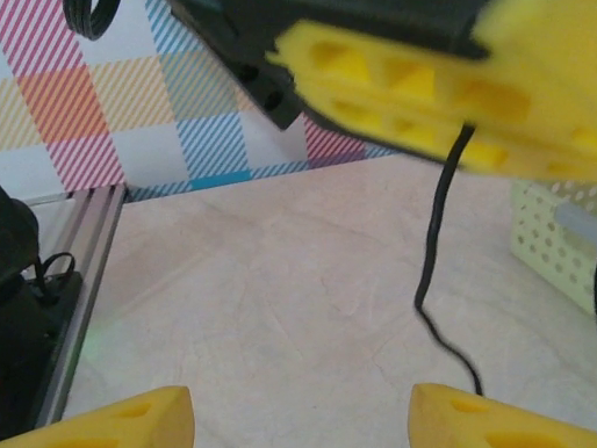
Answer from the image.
What is the depth value of the spot at pixel <246, 407> in centimeters? Digits only.
Answer:
30.6
Checking: how far is the spot at pixel <273, 238> from my camera right now in centimeters? Digits only.
Answer:
48.3
Which is further into the scene, the spot at pixel <28, 210> or the spot at pixel <121, 137>?
Answer:
spot at pixel <121, 137>
